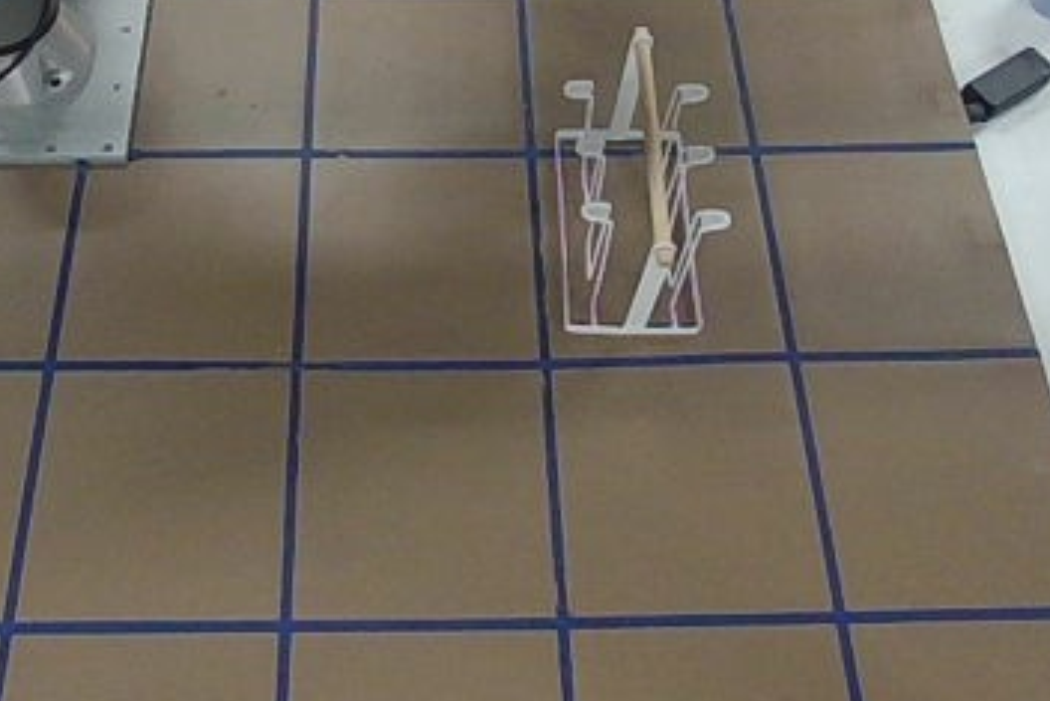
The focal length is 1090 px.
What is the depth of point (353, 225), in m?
1.139
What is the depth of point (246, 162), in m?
1.181
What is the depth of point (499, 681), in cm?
92.3
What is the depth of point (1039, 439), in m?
1.018
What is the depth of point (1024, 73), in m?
1.294
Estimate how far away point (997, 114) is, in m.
1.282
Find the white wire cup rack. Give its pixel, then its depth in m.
(630, 228), 1.132 m
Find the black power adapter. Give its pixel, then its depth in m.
(979, 96), 1.274 m
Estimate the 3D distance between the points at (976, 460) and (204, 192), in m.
0.796
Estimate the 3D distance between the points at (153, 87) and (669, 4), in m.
0.601
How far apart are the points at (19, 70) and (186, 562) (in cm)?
53.1
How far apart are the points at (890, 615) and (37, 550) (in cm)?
75.0
